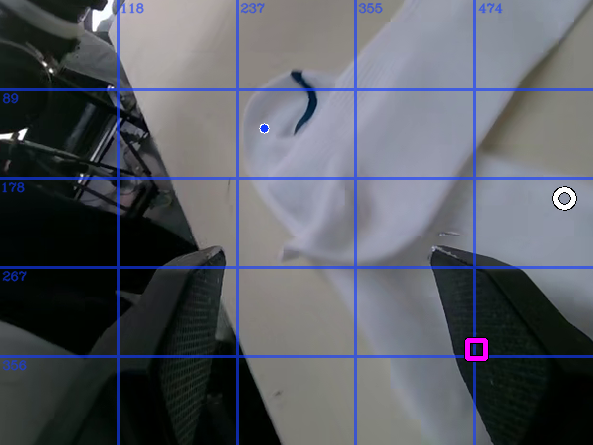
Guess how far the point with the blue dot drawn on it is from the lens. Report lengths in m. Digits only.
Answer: 0.232
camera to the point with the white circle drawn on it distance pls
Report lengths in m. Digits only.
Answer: 0.116
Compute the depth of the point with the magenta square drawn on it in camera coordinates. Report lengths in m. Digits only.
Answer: 0.079
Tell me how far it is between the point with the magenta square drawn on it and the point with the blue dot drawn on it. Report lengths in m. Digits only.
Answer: 0.185
